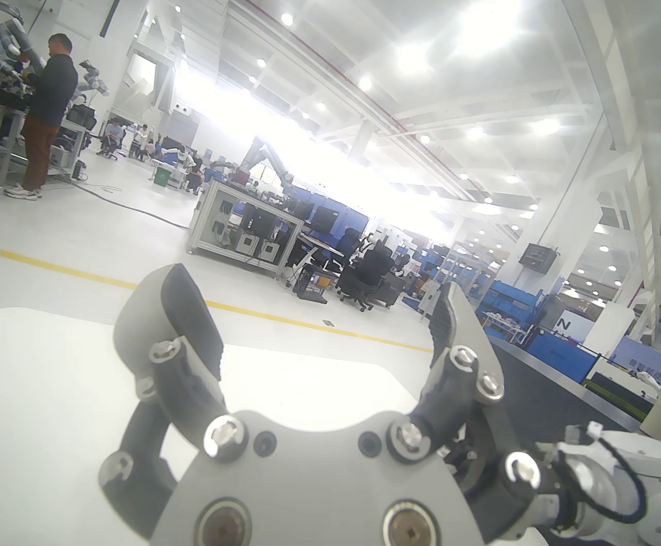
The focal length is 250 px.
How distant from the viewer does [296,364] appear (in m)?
0.666

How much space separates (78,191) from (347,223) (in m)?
4.052

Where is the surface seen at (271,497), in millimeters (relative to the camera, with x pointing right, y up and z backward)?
(-14, -62, -65)

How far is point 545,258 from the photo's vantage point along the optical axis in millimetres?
5141

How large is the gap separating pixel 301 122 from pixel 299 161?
1.366 metres

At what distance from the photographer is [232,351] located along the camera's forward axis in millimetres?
583

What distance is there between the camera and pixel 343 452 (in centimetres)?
7.5

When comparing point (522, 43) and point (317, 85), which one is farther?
point (317, 85)

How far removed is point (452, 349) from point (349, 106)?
8477 mm

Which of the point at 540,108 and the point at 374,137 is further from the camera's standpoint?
the point at 374,137

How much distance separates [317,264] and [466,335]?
393.8 cm

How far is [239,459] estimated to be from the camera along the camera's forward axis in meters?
0.072

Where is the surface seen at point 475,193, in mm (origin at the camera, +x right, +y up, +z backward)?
(4925, 2552, -7769)

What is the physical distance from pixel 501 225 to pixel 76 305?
9.337 meters

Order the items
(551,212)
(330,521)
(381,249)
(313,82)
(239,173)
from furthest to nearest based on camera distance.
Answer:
(313,82) → (551,212) → (381,249) → (239,173) → (330,521)

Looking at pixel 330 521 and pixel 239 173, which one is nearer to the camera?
pixel 330 521

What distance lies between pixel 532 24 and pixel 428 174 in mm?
4736

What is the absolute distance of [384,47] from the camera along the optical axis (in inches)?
199.82

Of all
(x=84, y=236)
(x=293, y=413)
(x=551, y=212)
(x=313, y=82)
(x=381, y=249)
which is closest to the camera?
(x=293, y=413)

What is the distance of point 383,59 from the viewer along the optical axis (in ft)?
17.659

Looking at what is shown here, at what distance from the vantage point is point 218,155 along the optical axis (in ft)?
23.933

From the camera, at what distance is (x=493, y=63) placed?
13.883ft

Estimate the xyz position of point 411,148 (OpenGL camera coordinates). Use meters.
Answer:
(2.735, 3.777, -7.395)
